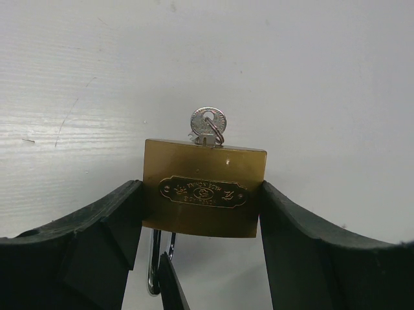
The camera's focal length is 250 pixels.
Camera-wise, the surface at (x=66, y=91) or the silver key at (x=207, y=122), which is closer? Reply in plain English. Between the surface at (x=66, y=91) and the silver key at (x=207, y=122), the one closer to the camera is the silver key at (x=207, y=122).
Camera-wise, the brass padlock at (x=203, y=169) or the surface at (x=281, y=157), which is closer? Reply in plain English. Between the brass padlock at (x=203, y=169) and the surface at (x=281, y=157), the one closer to the camera is the brass padlock at (x=203, y=169).
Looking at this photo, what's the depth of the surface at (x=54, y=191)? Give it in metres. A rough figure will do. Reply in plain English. The camera is separated from the surface at (x=54, y=191) by 0.21 metres.
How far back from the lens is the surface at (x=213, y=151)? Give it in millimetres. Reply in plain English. Measured from the camera, the surface at (x=213, y=151) is 136 millimetres away.
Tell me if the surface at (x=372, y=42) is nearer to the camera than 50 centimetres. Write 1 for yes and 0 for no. 1
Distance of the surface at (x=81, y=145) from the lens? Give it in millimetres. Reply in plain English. Measured from the camera, the surface at (x=81, y=145) is 219 millimetres away.
